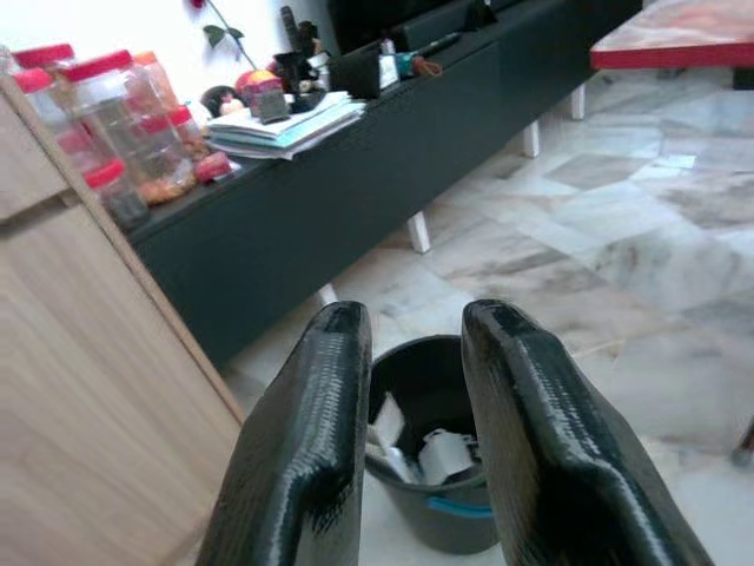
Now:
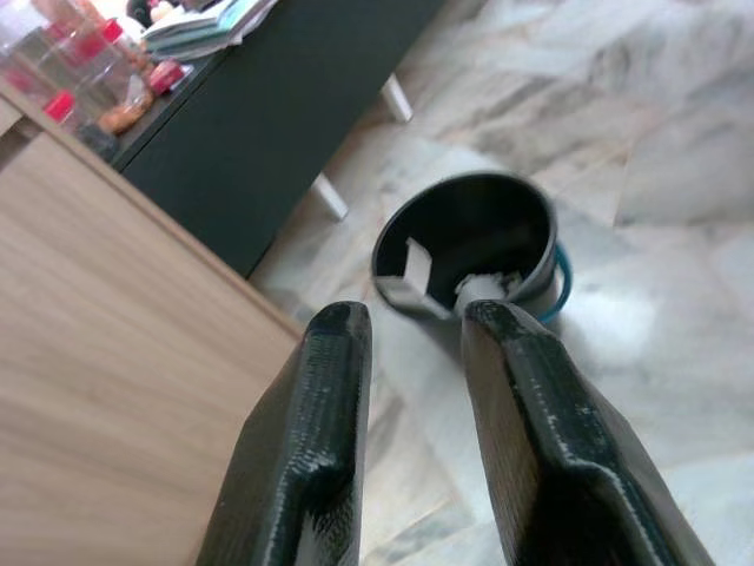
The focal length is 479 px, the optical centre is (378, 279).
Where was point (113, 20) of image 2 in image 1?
[185, 105]
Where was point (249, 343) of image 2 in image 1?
[203, 439]
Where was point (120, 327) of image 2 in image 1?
[81, 396]
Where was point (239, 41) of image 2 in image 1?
[289, 157]
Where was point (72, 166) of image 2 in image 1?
[96, 238]
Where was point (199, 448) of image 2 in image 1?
[113, 540]
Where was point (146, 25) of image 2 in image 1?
[214, 114]
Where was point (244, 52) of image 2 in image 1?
[291, 166]
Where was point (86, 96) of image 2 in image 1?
[137, 164]
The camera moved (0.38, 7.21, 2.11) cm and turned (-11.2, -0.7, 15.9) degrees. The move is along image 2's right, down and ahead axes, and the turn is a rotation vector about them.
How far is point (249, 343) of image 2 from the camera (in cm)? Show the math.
In image 1: (203, 439)
Lens distortion: small
Without the rotation = (203, 439) rotated by (11.2, 0.7, -15.9) degrees = (254, 379)
Shift in y = 379 - 343 = 36 px
Pixels from centre = 379 - 279 = 100 px
Depth = (focal length * move down - pixels from centre * move ahead) / shift = (479 * 7.21 - 100 * 2.11) / 36 = (3453.59 - 211) / 36 = 3242.59 / 36 = 90.1 cm
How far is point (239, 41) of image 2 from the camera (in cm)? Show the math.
In image 1: (289, 157)
Lens distortion: small
Without the rotation = (289, 157) rotated by (11.2, 0.7, -15.9) degrees = (244, 84)
Shift in y = 84 - 41 = 43 px
Pixels from centre = 84 - 279 = -195 px
Depth = (focal length * move down - pixels from centre * move ahead) / shift = (479 * 7.21 - (-195) * 2.11) / 43 = (3453.59 - (-411.45)) / 43 = 3865.04 / 43 = 89.9 cm
